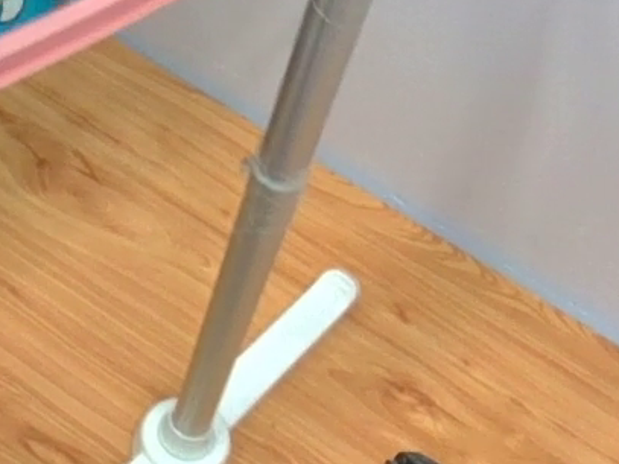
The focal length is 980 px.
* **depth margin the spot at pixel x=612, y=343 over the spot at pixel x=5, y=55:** 53cm.
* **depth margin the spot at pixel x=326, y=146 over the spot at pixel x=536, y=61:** 11cm.
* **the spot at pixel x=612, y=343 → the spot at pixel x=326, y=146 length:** 26cm.
